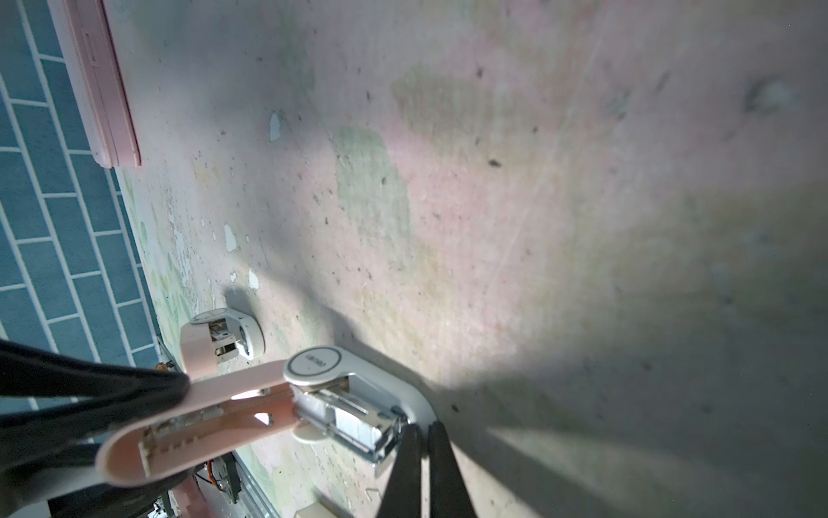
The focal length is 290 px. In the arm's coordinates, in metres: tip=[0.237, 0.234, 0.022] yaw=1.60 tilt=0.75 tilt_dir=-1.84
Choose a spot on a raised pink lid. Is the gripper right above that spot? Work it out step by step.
Raised pink lid: at (202, 417)
Where the gripper would land: (435, 421)
Error right in the picture ~ -0.067 m
Error up in the picture ~ -0.002 m
Picture right, in the arm's axes = (cos(yaw), sin(yaw)) = (cos(1.60), sin(1.60)) = (-0.029, 1.000)
Picture up, in the arm's axes = (-sin(yaw), cos(yaw)) = (-1.000, -0.029)
Move = error right * picture right + error up * picture up = -0.067 * (-0.029, 1.000) + (-0.002) * (-1.000, -0.029) = (0.004, -0.067) m
Goal = tip + move = (0.237, 0.234) + (0.004, -0.067) = (0.241, 0.167) m
Distance to move = sqrt(0.004**2 + (-0.067)**2) = 0.067 m
Lined up (within 0.02 m)? 0.067 >= 0.02, so no
